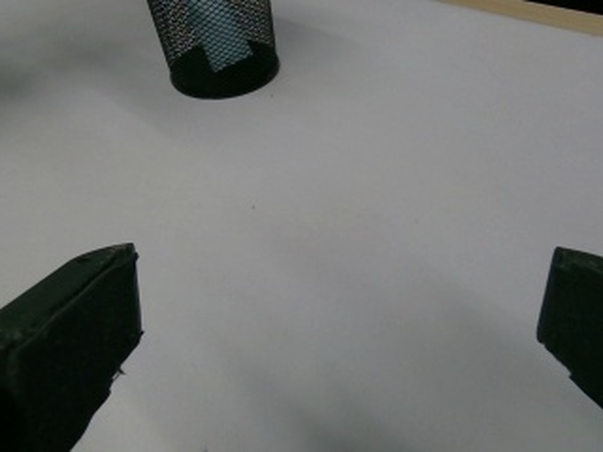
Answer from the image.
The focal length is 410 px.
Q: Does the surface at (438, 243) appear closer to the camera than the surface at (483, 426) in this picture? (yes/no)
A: no
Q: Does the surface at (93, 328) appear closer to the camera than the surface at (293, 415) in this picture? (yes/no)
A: yes
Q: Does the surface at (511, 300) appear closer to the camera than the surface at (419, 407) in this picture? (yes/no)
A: no
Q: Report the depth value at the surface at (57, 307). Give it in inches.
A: I'd estimate 2.6 inches.
